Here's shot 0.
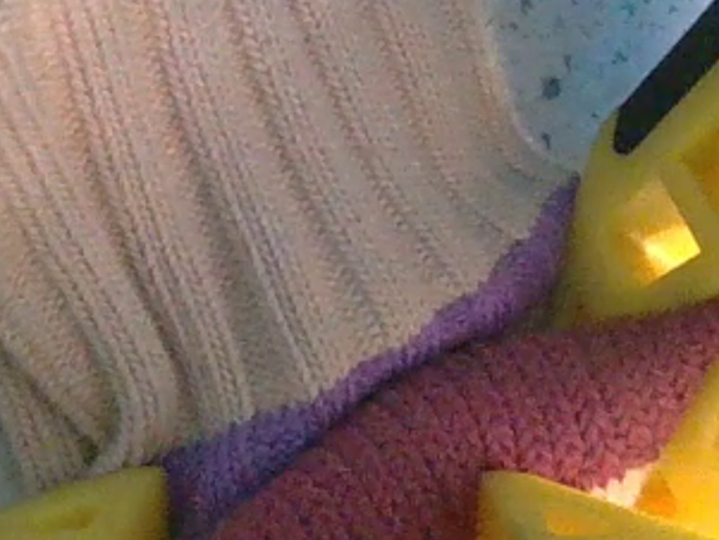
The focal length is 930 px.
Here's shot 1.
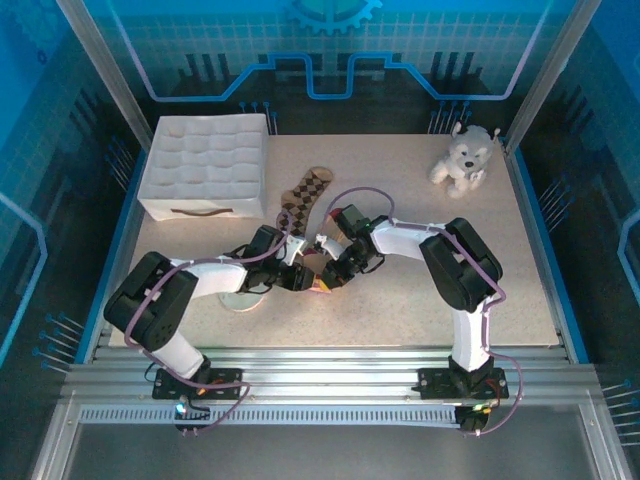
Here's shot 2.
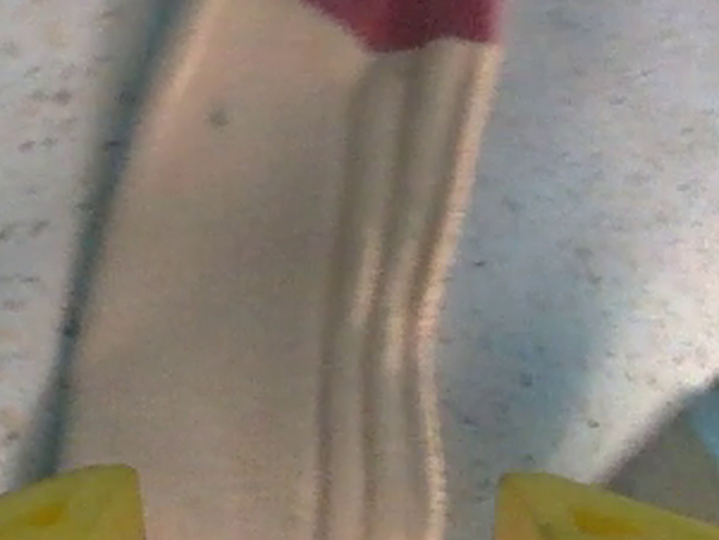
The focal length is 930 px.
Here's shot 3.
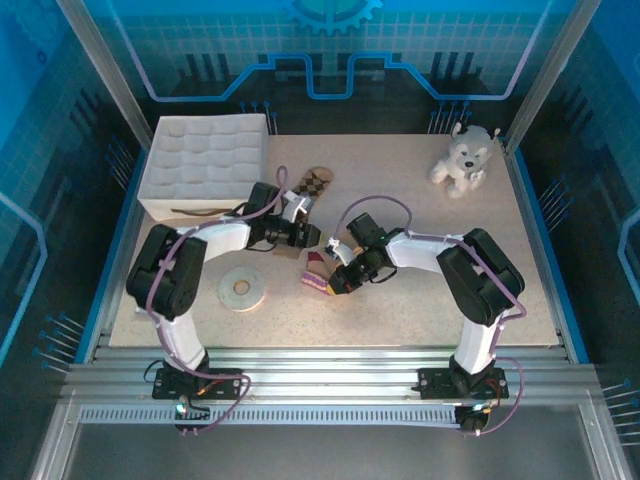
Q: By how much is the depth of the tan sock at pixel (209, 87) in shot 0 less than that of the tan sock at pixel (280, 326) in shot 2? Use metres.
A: 0.086
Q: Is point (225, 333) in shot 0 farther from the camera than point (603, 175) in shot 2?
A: No.
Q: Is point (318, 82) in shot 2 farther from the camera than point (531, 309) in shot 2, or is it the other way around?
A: point (531, 309) in shot 2
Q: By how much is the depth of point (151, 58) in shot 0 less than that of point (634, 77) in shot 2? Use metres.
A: 0.196
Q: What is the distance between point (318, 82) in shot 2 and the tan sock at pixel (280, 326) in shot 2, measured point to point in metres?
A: 0.050
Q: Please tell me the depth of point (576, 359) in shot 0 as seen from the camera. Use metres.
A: 0.097
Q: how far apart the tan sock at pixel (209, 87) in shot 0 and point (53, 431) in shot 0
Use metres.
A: 0.038
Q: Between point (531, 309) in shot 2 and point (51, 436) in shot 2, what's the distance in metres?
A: 0.127
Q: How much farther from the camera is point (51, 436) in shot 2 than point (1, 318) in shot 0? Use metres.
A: 0.066
